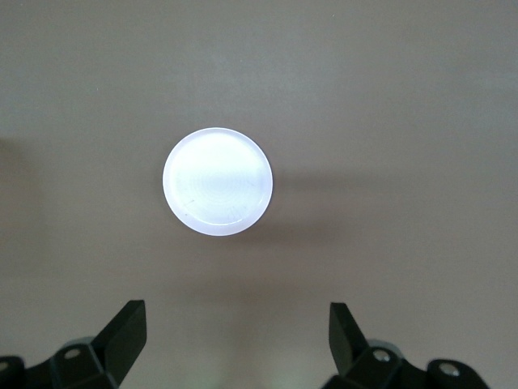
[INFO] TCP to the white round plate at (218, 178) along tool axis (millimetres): 382
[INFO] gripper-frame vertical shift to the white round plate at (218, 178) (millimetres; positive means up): 45
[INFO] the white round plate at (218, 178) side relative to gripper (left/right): left
